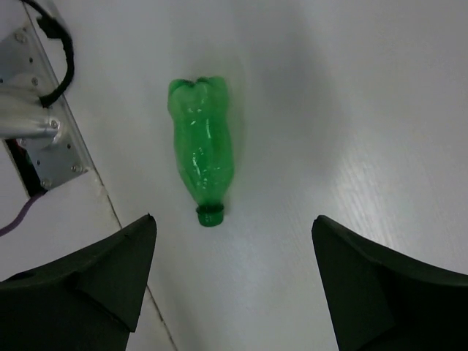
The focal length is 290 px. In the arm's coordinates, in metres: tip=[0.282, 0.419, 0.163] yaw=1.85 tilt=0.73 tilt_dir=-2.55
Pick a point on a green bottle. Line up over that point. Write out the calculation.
Green bottle: pixel (197, 104)
Spot straight below the gripper: (278, 172)
Error right in the picture ~ -0.073 m
Error up in the picture ~ 0.072 m
Picture right, in the arm's axes = (cos(yaw), sin(yaw)) = (cos(1.85), sin(1.85)) = (-0.276, 0.961)
Picture up, in the arm's axes = (-sin(yaw), cos(yaw)) = (-0.961, -0.276)
Move = error right * picture right + error up * picture up = -0.073 * (-0.276, 0.961) + 0.072 * (-0.961, -0.276) = (-0.049, -0.090) m
Goal = tip + move = (0.282, 0.419) + (-0.049, -0.090) = (0.233, 0.329) m
Distance to move = sqrt((-0.049)**2 + (-0.090)**2) = 0.102 m
Lined up before the move (within 0.02 m)? 0.102 >= 0.02, so no
